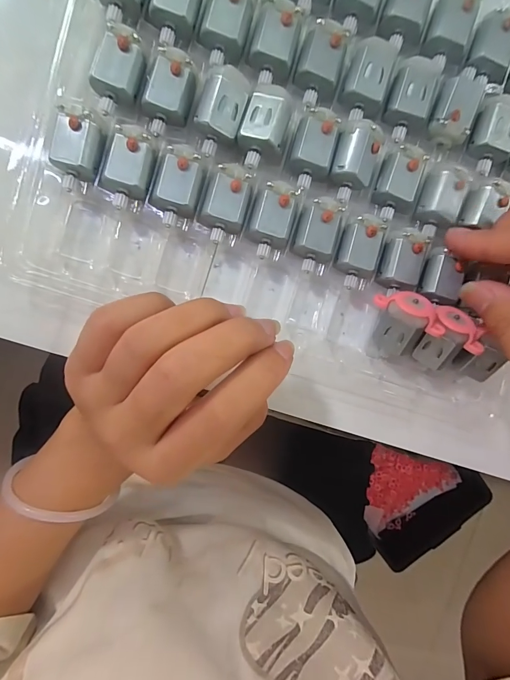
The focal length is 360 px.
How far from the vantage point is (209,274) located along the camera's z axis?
179 mm

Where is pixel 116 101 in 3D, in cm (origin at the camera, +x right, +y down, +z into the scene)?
(-6.0, -10.4, 15.8)

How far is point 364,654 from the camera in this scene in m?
0.203

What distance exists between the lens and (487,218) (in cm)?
17.3

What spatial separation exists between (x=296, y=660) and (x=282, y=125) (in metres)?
0.268

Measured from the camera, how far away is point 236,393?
12.4 cm

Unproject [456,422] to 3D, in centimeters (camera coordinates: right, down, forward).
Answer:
(11.1, 4.5, 20.1)

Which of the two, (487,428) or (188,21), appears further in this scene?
(487,428)

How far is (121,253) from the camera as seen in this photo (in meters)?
0.173

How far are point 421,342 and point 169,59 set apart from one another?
169 mm

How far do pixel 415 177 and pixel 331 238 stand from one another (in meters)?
0.049

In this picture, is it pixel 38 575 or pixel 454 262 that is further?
pixel 38 575

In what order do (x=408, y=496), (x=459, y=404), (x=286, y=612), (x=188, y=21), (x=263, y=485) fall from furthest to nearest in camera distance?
(x=408, y=496), (x=263, y=485), (x=286, y=612), (x=459, y=404), (x=188, y=21)

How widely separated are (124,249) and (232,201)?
0.057 metres

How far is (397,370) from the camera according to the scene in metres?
0.193

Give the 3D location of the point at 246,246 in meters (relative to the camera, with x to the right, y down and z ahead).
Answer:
(-0.004, -0.046, 0.179)

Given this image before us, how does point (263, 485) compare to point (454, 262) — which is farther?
point (263, 485)

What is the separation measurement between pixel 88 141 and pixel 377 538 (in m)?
1.204

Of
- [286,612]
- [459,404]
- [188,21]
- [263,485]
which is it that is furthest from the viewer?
[263,485]

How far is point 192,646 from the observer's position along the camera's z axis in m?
0.192

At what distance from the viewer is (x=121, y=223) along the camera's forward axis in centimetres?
17.2

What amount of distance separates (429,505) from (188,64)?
125.4cm

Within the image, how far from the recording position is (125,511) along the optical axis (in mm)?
283
